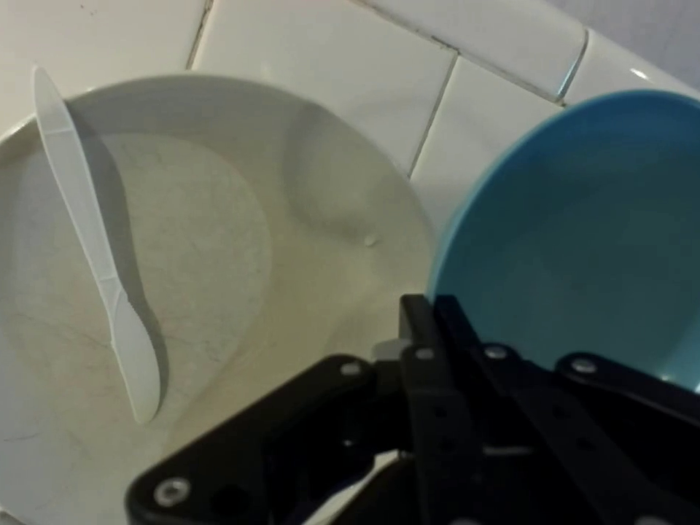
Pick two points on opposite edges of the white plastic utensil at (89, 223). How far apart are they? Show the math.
Actual size ≈ 15.2 cm
Opposite edges: (37, 66), (154, 414)
Apparent size = √((154 - 37)² + (414 - 66)²) = 367 px
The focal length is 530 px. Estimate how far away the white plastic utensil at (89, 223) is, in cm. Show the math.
Distance from the camera = focal length · actual size / apparent size = 530 · 15.2 / 367 = 22.0 cm
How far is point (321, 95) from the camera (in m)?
0.242
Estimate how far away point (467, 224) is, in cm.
17.4
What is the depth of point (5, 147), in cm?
18.9
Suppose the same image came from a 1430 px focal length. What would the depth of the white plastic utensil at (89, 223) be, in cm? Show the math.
Distance from the camera = focal length · actual size / apparent size = 1430 · 15.2 / 367 = 59.2 cm
